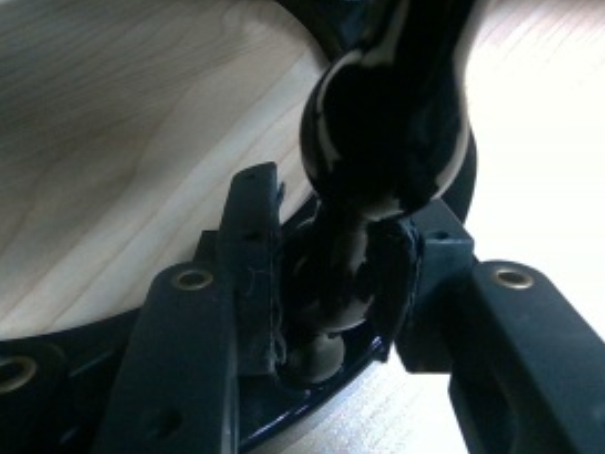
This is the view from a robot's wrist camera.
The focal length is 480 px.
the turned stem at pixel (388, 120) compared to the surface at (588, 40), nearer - The turned stem at pixel (388, 120)
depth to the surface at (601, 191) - 16 centimetres
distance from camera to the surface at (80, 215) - 13 centimetres
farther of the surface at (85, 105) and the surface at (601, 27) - The surface at (601, 27)
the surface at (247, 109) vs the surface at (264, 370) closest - The surface at (264, 370)
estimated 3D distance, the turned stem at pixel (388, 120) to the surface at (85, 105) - 13 centimetres
